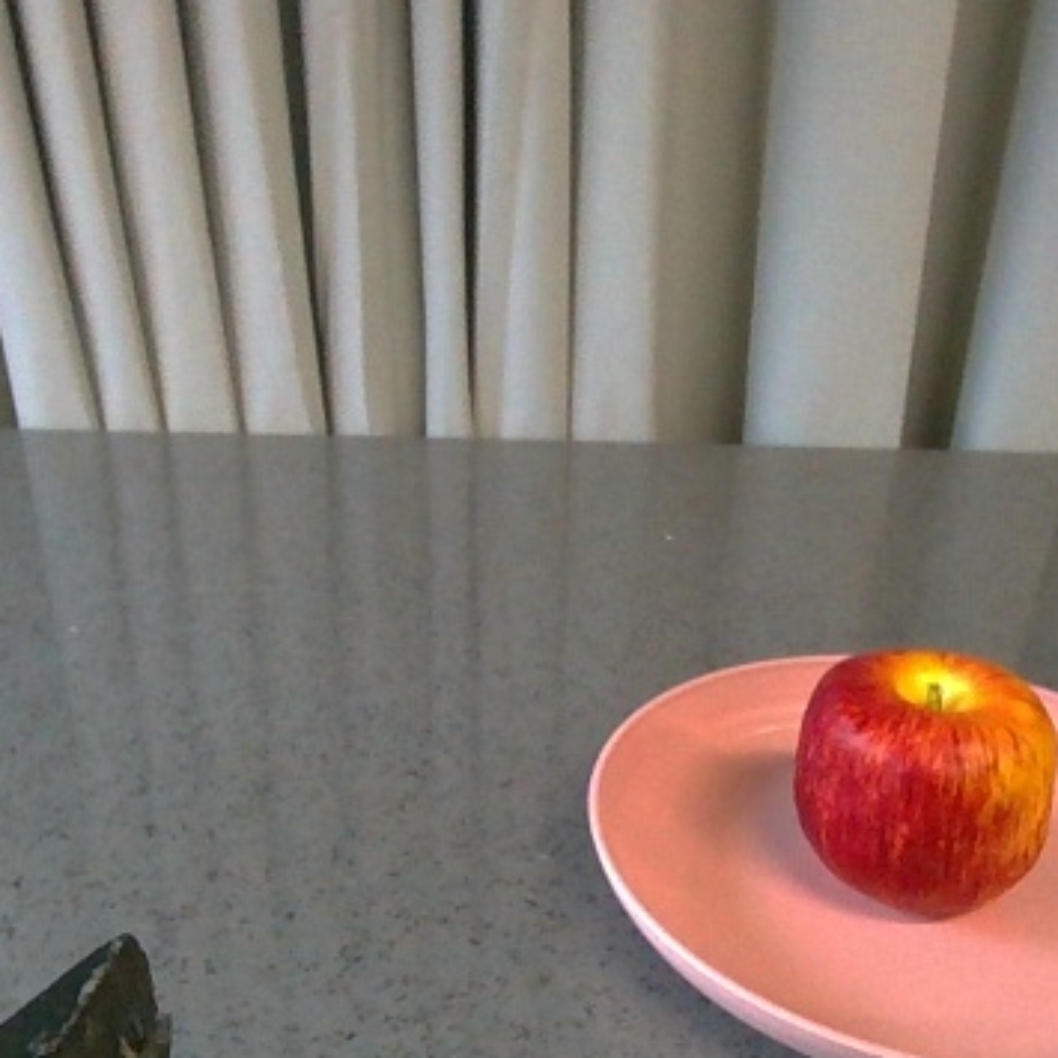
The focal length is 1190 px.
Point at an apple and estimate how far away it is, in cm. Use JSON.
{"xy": [928, 746], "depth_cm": 30.4}
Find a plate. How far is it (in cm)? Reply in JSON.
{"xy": [1014, 999], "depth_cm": 31.0}
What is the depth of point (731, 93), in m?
0.655
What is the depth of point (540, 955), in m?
0.326
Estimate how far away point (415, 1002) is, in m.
0.310
